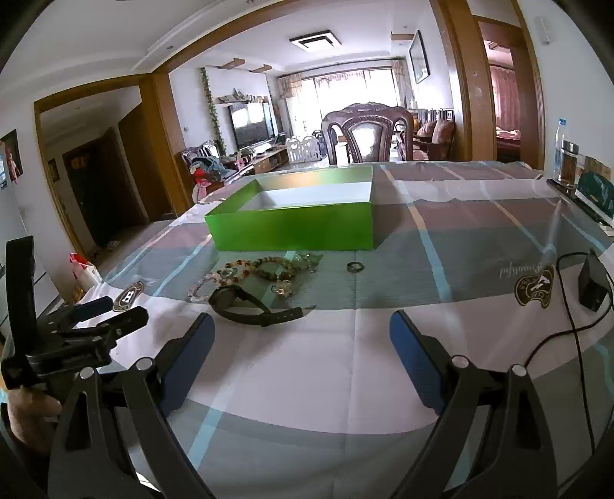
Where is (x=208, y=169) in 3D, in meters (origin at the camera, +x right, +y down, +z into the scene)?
(-1.302, -1.096, 2.914)

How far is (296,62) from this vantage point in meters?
4.289

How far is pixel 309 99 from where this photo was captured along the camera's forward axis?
16.868 ft

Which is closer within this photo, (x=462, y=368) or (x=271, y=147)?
(x=462, y=368)

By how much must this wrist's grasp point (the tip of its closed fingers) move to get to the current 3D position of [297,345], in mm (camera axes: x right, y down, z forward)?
(-7, 56, 87)

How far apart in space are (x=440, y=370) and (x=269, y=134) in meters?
5.821

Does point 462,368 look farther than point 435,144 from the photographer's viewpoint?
No

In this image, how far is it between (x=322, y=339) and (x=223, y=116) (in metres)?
4.540

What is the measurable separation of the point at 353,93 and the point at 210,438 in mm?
6276

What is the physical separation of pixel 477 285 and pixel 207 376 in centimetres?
31.1

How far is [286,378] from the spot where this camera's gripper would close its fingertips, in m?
0.097

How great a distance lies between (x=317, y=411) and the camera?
0.155 m

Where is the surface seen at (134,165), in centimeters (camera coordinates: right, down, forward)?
(-291.9, -146.3, 313.1)

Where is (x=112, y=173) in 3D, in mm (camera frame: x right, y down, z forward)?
(-3652, -1453, 3232)

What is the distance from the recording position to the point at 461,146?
1797 millimetres

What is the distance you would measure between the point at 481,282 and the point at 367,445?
21.9cm

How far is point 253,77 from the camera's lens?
428.2 cm

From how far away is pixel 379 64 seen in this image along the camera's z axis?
421.7cm

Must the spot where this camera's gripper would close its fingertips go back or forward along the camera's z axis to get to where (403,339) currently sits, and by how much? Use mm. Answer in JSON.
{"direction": "back", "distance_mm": 32}

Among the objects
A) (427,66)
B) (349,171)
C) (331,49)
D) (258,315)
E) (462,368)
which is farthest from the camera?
(331,49)

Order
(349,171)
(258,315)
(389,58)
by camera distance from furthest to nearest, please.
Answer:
(389,58), (349,171), (258,315)

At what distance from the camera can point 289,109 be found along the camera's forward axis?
5.332 meters

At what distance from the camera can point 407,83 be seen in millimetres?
4265

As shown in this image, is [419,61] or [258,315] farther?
[419,61]

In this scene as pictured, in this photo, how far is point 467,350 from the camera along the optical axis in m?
0.161

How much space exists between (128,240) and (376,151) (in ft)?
12.800

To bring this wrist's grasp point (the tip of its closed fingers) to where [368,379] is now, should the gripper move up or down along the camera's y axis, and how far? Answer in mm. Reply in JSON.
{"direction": "down", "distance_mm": 71}
